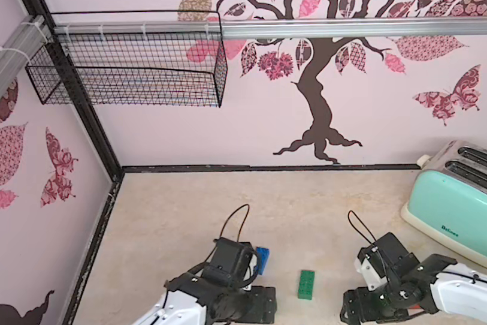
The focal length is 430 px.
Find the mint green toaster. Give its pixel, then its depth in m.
(480, 204), 0.925 m
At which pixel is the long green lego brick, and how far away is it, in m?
(306, 280), 0.991 m
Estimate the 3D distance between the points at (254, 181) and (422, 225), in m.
0.47
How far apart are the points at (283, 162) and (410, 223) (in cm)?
41.1
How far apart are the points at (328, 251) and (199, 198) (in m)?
0.39
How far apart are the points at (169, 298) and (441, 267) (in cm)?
39.5
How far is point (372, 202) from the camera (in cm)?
116.4
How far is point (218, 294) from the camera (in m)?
0.62
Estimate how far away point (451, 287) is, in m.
0.61
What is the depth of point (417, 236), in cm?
108.6
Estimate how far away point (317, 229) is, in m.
1.10
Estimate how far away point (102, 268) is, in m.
1.03
